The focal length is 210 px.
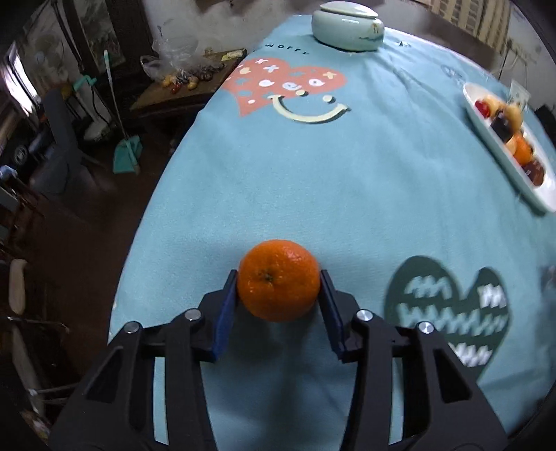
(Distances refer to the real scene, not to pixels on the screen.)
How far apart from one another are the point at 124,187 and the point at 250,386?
1538 mm

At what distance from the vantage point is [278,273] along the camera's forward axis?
0.317 ft

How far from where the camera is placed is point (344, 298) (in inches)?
3.51

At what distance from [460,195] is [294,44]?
1.073 feet

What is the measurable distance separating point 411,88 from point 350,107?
0.423 ft

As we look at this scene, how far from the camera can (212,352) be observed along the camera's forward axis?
0.06 metres

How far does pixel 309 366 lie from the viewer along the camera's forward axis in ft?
0.34

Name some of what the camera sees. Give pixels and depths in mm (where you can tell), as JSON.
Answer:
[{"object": "orange mandarin", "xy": [278, 291], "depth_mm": 95}, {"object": "plate", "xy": [540, 194]}]

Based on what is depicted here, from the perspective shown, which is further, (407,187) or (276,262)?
(407,187)

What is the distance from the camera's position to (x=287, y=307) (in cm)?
9.6

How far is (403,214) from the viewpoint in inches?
5.40

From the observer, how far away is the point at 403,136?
0.556 ft

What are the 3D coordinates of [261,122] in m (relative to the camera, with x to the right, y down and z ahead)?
(-0.015, -0.088, 0.177)

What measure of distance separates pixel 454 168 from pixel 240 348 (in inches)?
9.40

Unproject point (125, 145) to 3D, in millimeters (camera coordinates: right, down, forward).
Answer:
(-1118, -551, 1201)

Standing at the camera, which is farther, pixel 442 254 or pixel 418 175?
pixel 418 175

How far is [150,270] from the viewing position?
0.13 m
